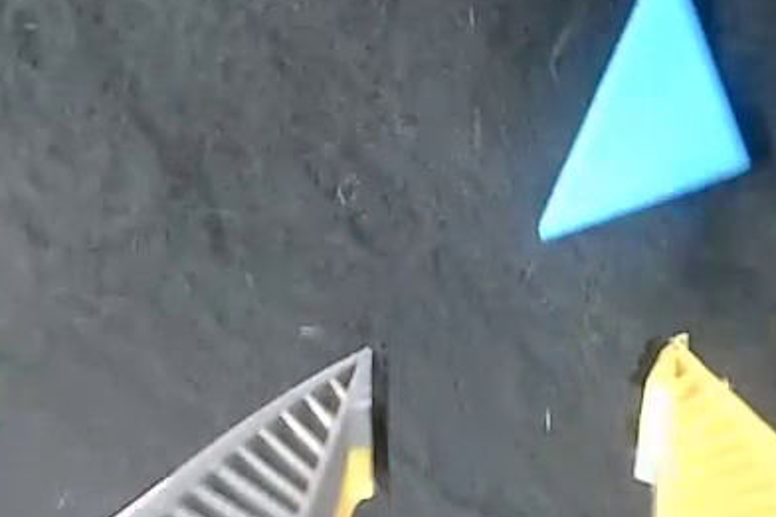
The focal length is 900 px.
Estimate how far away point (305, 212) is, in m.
0.185
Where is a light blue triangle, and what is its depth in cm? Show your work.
Pixel: (652, 107)
Edges: (597, 89), (749, 156)
Apparent size = √((749 - 597)² + (156 - 89)²) = 166 px
Physical size ≈ 2.7 cm
Depth = focal length × physical size / apparent size = 900 × 2.7 / 166 = 14.6 cm
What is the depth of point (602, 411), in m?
0.173
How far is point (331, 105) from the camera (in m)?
0.174
